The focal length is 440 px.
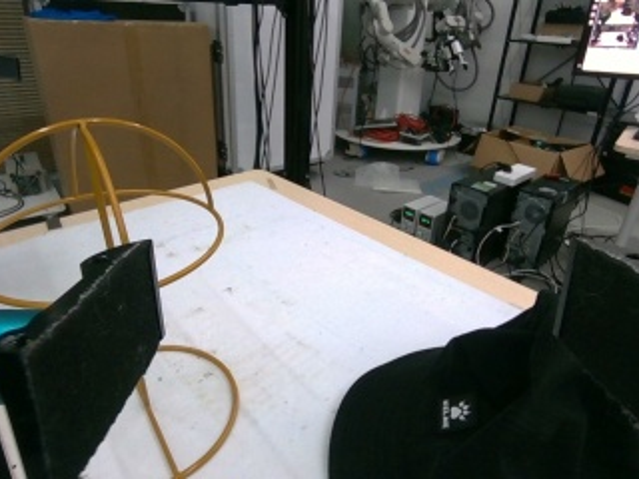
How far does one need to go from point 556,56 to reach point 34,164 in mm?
3388

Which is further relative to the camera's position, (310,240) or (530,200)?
(530,200)

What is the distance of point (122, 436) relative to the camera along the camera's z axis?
354 mm

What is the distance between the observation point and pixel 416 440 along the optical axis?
1.022ft

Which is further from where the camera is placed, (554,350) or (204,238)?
(204,238)

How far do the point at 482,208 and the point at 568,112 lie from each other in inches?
79.36

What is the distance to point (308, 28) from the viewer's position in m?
1.574

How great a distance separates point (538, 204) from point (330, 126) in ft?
4.482

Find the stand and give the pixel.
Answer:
[102,218]

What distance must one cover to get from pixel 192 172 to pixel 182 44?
24.18 inches

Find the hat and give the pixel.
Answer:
(488, 420)

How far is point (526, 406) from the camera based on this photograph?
0.696 feet

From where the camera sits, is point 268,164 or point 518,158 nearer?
point 268,164

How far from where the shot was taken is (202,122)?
2.200 m

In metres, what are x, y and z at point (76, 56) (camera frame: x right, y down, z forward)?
(-1.000, -0.754, 1.758)

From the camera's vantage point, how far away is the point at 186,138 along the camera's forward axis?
7.129 ft

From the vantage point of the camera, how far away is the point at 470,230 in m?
1.795

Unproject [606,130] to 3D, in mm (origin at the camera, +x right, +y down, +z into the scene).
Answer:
(1744, -663, 2655)

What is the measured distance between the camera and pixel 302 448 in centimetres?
35.1
